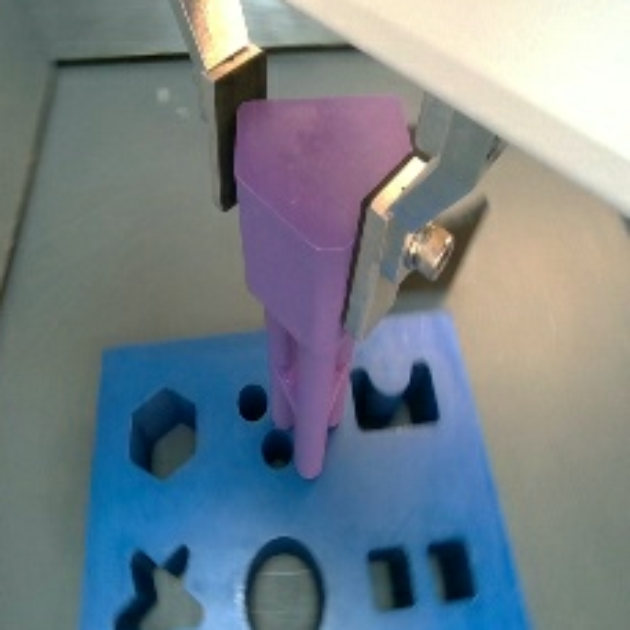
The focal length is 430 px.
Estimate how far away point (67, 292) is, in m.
0.349
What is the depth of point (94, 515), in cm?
23.6
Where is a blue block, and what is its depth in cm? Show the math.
Pixel: (419, 499)
Edge pixels: (92, 496), (493, 496)
Apparent span = 493 - 92 = 401 px
Actual span ≈ 22.3 cm
Distance from the camera = focal length · actual span / apparent span = 430 · 22.3 / 401 = 23.9 cm
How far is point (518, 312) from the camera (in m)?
0.334
